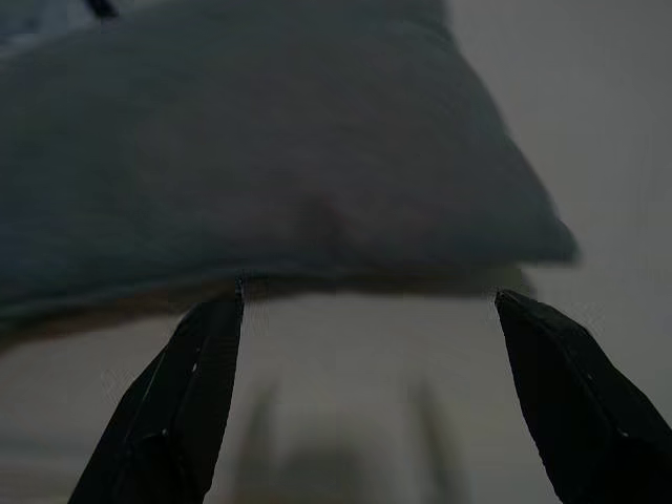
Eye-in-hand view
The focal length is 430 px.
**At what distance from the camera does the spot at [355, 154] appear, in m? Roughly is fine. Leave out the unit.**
0.19

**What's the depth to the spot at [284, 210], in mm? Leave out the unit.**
196

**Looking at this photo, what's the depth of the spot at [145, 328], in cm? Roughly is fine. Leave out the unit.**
22

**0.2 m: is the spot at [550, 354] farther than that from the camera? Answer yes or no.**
No.

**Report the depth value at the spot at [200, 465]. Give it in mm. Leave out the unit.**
75

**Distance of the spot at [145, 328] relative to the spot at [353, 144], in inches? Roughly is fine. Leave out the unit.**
5

